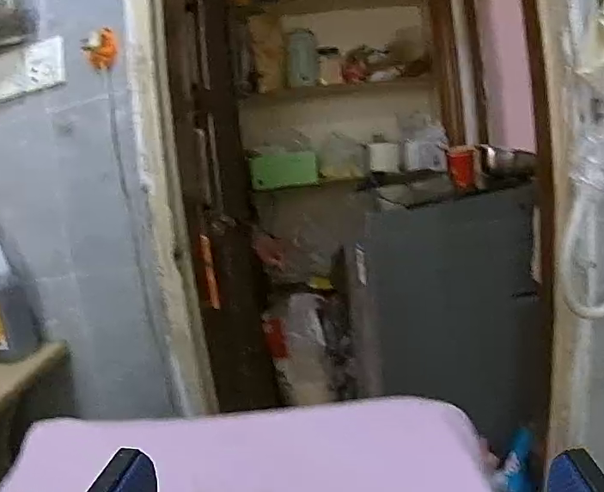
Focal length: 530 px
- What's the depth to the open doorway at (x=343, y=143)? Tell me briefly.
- Depth: 2.14 m.
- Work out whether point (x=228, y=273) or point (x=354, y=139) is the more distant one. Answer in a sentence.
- Point (x=354, y=139) is the more distant one.
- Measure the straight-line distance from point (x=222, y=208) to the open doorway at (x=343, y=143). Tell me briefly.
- Approximately 0.70 m.
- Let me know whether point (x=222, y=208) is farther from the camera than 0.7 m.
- Yes.
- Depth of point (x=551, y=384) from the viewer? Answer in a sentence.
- That's 0.94 m.
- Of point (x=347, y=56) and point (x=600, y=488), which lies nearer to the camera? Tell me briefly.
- Point (x=600, y=488), I think.
